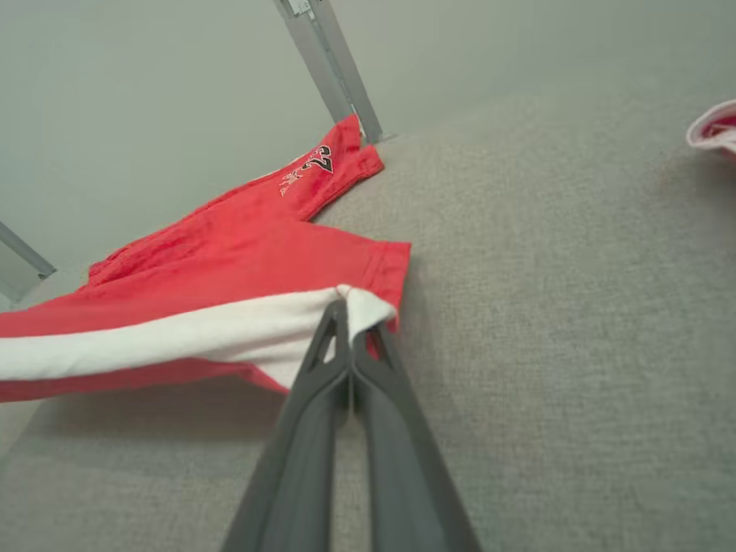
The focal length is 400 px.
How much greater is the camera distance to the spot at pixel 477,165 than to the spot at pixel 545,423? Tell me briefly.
Just about 137 mm.
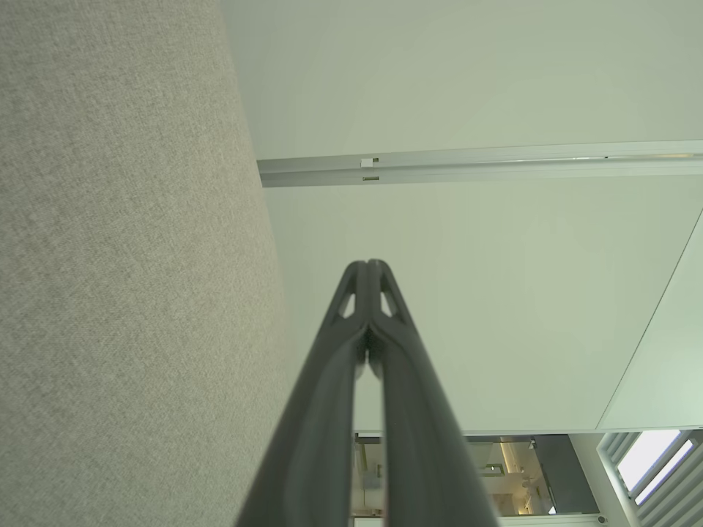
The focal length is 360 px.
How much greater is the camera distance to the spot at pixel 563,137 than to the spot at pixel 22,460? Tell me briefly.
Just about 546 mm.
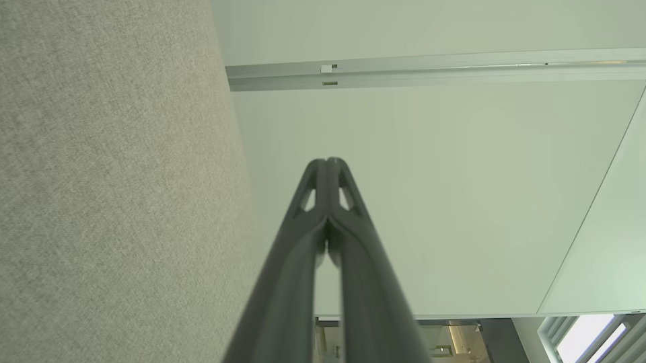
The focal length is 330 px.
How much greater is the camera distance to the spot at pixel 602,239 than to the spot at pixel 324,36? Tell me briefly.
Just about 298 mm.
